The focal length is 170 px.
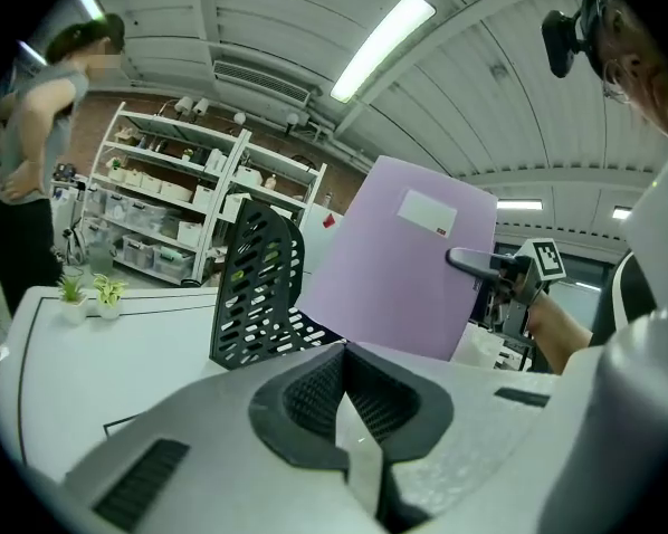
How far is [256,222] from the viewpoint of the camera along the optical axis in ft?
0.81

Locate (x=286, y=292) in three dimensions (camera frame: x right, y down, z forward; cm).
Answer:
(-7.2, 3.8, 25.3)

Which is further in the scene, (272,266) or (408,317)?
(272,266)

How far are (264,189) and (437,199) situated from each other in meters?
1.96

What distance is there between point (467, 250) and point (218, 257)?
79.72 inches

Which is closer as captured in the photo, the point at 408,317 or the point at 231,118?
the point at 408,317

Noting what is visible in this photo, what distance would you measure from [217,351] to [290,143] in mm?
2956

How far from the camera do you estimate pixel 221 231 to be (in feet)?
7.14

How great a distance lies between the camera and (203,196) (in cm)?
153.5

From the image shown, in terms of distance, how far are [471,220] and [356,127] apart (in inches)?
110.97

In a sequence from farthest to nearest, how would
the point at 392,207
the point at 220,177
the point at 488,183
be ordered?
the point at 488,183 → the point at 220,177 → the point at 392,207

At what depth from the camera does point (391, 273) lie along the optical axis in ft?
0.75

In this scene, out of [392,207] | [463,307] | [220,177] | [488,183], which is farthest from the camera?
[488,183]

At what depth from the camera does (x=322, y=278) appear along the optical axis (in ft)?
0.82

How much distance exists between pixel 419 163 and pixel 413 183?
303.2cm

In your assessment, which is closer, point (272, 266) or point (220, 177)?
point (272, 266)

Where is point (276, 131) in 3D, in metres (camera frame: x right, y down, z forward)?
(-0.926, -2.117, 2.144)

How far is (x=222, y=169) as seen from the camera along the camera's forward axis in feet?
5.11

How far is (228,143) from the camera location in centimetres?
155.0

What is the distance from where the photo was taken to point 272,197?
190.0cm

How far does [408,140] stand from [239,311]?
2.87 meters

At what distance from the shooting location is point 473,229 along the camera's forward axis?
21.1cm

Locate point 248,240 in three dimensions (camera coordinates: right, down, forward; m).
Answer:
(-0.134, -0.040, 0.249)
